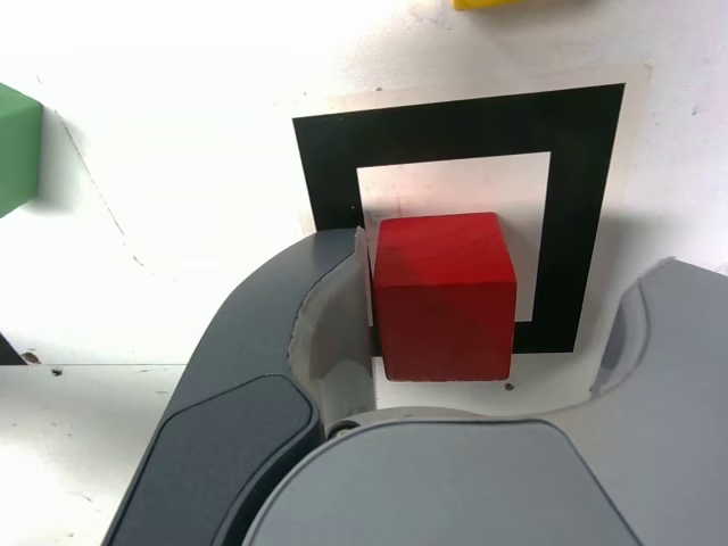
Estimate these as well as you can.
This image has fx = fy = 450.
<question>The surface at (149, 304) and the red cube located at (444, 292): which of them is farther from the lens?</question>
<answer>the surface at (149, 304)</answer>
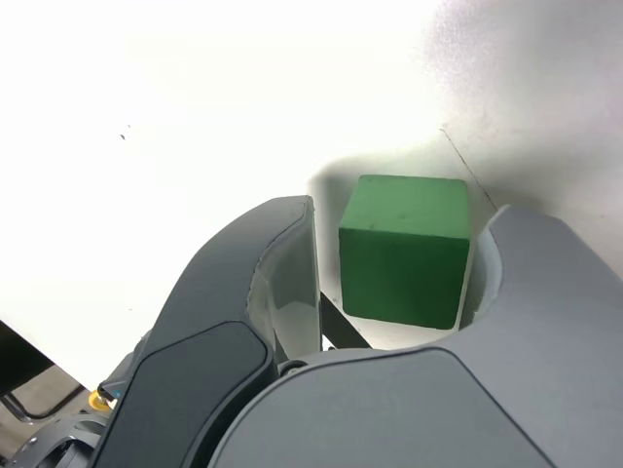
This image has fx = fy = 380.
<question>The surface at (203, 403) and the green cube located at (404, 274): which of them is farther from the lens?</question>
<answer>the green cube located at (404, 274)</answer>
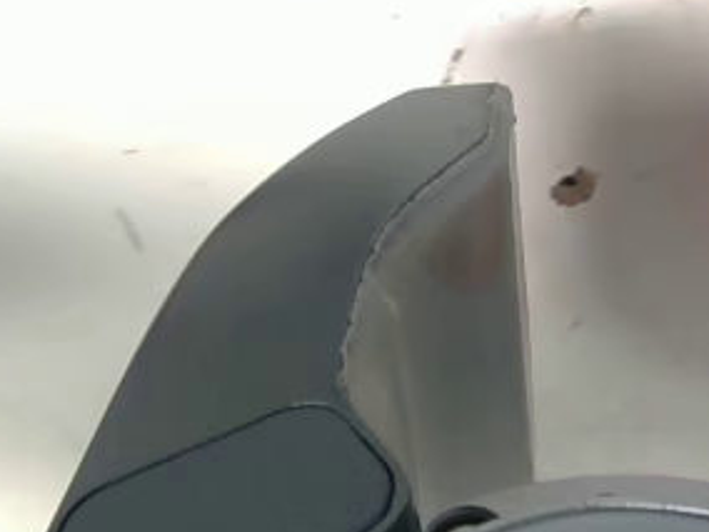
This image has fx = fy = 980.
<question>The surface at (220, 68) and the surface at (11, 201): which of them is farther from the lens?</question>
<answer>the surface at (11, 201)</answer>
